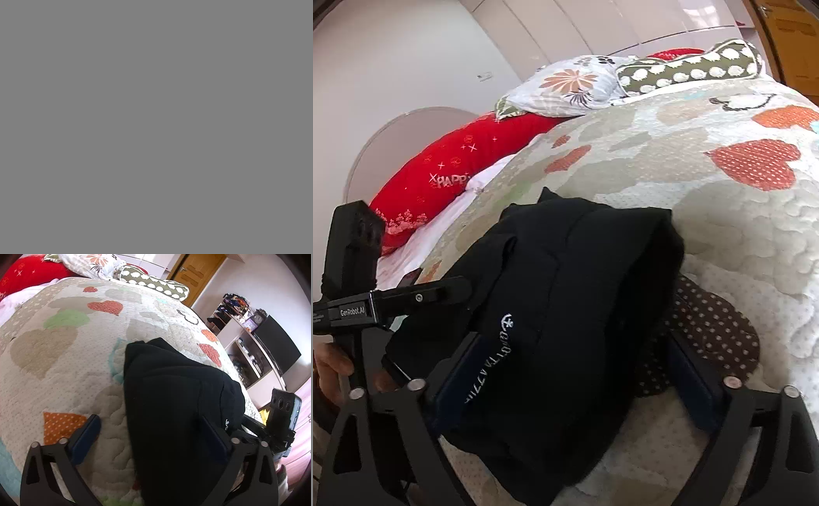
| depth reading for the heart-patterned quilt at <58, 350> | 125 millimeters |
| depth to the point at <100, 454> | 87 millimeters |
| the point at <216, 420>–the heart-patterned quilt at <58, 350> distance | 227 millimeters |
| camera depth of the black pants at <175, 405> | 109 millimeters |
| the point at <94, 432> depth from viewpoint | 89 millimeters |
| extra depth of the point at <207, 416> over the point at <139, 457> | 27 millimeters |
